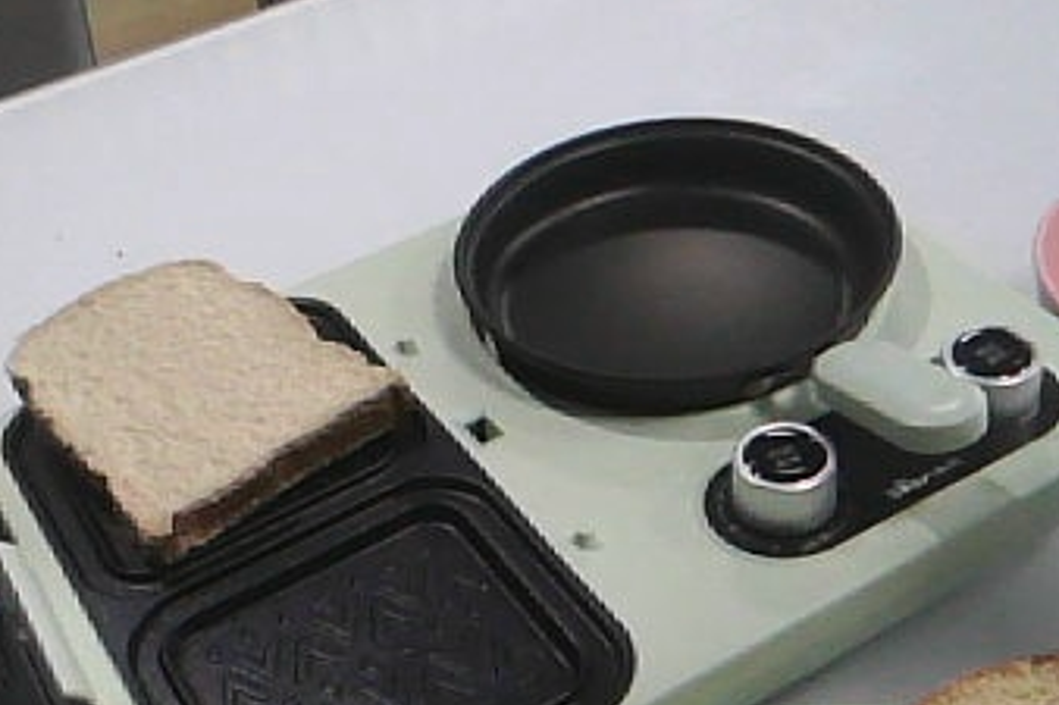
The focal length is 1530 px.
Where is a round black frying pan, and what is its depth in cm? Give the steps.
Location: (662, 267)
Endpoints: (455, 266), (894, 266)
Size in the image = 894 - 455 = 439 px
Real size ~ 16.3 cm
Distance = focal length * real size / size in the image = 1530 * 16.3 / 439 = 56.8 cm
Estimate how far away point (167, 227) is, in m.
0.771
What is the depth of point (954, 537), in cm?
48.3
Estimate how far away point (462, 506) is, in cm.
52.0
